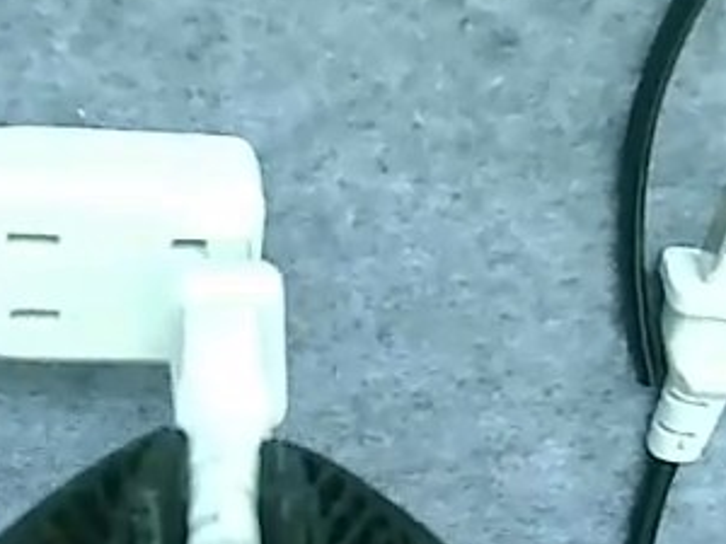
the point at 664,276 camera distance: 6.8 in
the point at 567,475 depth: 7.8 in
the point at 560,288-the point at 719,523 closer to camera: The point at 560,288
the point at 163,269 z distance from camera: 5.9 in
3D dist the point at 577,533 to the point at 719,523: 1.1 in
